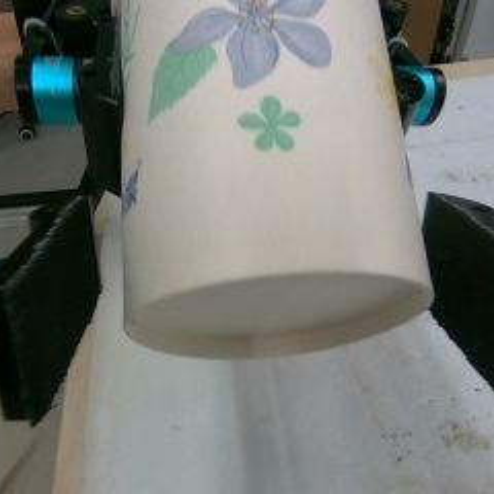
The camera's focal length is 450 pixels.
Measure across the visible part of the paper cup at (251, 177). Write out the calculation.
True span ≈ 4.8 cm
Edge pixels: (124, 179), (406, 176)
Span in pixels = √((406 - 124)² + (179 - 176)²) = 282 px
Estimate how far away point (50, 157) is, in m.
1.70
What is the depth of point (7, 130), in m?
1.92
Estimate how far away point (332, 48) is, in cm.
7.2
